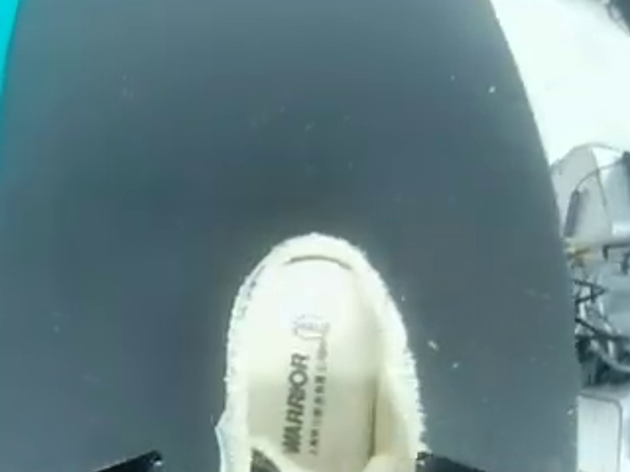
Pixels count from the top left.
**How do the point at (599,362) and the insole at (315,392) compare, which is closer to the camera?**
the insole at (315,392)

**What depth would a depth sensor at the camera report for the point at (85,347)?**
20.7cm

**For this image, determine the depth of the point at (317,248).**
18.2cm

**What's the depth of the point at (449,433) in this frame?**
21.6cm

